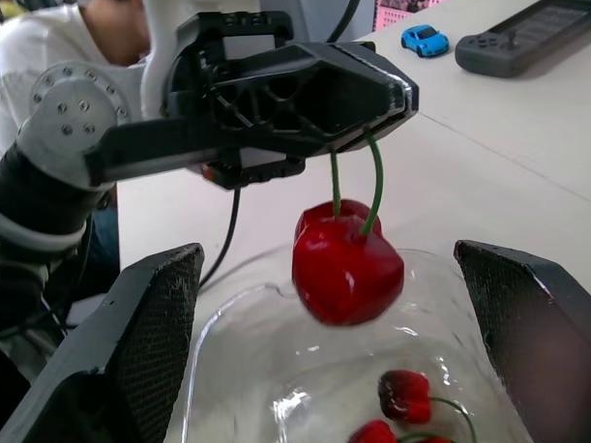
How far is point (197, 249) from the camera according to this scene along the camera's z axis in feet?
0.339

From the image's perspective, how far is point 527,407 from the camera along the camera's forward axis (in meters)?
0.071

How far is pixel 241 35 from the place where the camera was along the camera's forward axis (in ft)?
0.436

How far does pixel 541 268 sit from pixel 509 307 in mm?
11

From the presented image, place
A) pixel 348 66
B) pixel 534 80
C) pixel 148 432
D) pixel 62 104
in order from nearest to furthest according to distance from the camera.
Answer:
pixel 148 432, pixel 348 66, pixel 62 104, pixel 534 80

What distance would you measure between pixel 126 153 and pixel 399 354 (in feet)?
0.675

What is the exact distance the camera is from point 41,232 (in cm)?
23.1

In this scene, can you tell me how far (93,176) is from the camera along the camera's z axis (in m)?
0.122

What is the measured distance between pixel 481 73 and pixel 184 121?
47.8 centimetres

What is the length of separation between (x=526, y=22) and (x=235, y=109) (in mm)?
535

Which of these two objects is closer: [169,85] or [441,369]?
[169,85]

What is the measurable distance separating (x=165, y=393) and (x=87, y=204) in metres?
0.201

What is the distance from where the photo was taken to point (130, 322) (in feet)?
0.203

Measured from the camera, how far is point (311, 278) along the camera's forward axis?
0.096 metres

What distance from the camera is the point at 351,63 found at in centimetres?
8.8

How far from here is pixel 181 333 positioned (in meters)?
0.084

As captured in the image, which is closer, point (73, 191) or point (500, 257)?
point (500, 257)

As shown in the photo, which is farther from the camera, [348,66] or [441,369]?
[441,369]

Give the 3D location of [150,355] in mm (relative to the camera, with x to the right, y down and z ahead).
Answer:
(-26, 24, 66)

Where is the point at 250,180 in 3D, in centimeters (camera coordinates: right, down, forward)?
(-1.7, -1.5, 14.2)

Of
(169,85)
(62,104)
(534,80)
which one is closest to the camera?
(169,85)

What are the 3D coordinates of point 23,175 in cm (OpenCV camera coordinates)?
(-15.3, -2.6, 21.1)

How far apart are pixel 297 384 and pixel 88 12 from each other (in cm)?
82.5
